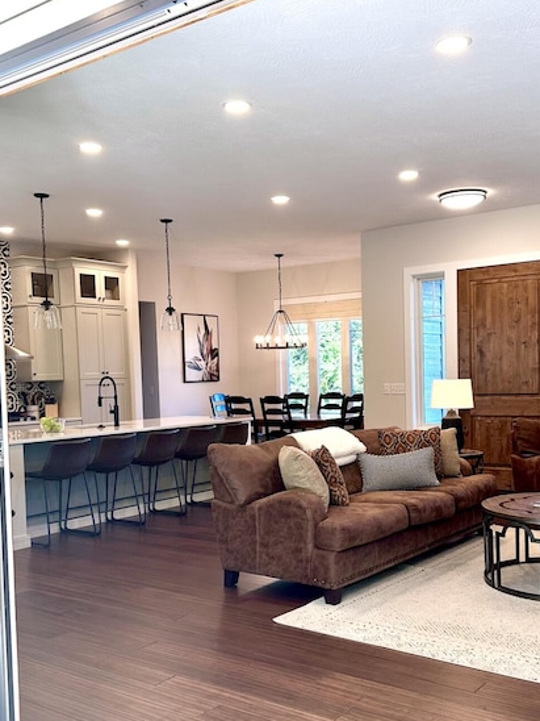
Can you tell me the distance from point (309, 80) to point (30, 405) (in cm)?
657

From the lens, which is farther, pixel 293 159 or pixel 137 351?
pixel 137 351

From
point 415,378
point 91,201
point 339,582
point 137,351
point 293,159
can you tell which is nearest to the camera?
point 339,582

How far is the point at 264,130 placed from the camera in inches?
211

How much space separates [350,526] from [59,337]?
6415 millimetres

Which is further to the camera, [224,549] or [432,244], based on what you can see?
[432,244]

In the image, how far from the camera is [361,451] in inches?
238

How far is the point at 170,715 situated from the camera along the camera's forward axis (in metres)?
3.10

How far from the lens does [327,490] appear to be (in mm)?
4999

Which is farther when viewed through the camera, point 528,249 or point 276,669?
point 528,249

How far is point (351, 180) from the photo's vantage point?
6822 millimetres

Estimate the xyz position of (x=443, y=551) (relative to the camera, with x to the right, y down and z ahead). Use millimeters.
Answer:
(1246, 1373, 5638)

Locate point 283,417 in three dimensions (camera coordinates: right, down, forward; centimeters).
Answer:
(21, 89, 1238)

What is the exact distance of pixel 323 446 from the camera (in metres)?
5.40

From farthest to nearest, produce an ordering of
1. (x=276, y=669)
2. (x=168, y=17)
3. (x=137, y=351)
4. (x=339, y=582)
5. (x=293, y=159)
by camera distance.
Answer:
(x=137, y=351), (x=293, y=159), (x=339, y=582), (x=276, y=669), (x=168, y=17)

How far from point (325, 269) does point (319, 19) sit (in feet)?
28.2

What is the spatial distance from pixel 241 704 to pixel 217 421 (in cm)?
520

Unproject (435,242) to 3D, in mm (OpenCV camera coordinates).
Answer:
(1803, -1272, 8741)

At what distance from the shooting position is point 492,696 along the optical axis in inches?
124

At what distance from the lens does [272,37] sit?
12.7 ft

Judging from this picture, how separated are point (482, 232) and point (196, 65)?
4.97 metres

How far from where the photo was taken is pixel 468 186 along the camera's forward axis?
714cm

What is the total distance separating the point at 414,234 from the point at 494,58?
4.73 m
